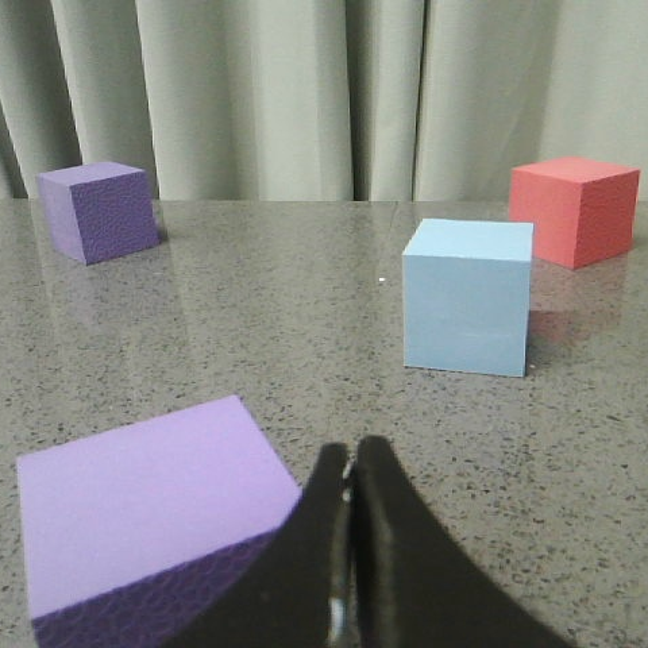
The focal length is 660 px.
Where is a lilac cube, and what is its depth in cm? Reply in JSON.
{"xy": [149, 519], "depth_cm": 15.5}
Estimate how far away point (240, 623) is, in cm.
6.6
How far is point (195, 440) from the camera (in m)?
0.182
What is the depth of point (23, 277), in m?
0.472
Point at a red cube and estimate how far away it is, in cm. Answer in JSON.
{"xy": [575, 209], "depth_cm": 43.6}
